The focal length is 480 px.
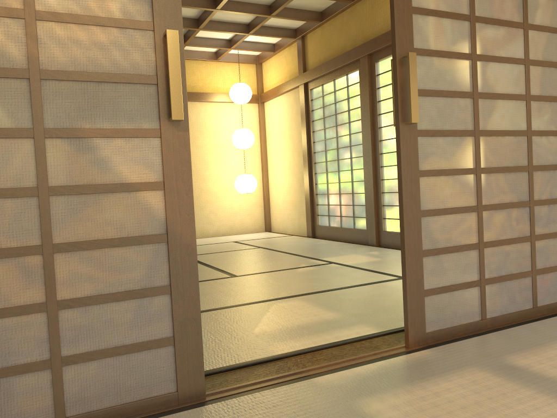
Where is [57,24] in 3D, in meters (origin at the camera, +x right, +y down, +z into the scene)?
(-0.69, -0.58, 1.51)

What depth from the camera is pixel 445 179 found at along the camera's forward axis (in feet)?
7.32

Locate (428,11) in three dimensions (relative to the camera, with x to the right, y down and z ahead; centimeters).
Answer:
(67, -89, 216)

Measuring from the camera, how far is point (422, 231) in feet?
7.13

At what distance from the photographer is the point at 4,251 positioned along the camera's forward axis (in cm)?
145

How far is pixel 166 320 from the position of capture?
65.9 inches

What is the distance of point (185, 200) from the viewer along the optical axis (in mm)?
1687

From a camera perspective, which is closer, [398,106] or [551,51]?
[398,106]

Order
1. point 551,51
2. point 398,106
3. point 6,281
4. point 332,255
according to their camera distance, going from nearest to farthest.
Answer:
point 6,281, point 398,106, point 551,51, point 332,255

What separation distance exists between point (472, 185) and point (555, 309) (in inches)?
35.0

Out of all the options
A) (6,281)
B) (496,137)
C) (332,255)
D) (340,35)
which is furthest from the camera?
(340,35)

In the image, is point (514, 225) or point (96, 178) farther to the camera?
point (514, 225)

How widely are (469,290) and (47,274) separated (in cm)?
183

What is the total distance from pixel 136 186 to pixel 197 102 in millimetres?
6529

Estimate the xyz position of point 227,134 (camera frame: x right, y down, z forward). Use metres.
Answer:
(-0.86, -1.26, 8.11)

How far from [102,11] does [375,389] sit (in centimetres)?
159

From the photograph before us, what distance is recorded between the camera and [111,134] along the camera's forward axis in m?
1.58

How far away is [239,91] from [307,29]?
4.66 ft

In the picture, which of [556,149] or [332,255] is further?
[332,255]

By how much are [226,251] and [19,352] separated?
4431 millimetres

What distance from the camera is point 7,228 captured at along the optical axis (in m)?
1.46

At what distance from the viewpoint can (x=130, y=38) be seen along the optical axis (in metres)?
1.61

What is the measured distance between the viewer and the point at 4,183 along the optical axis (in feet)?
4.77
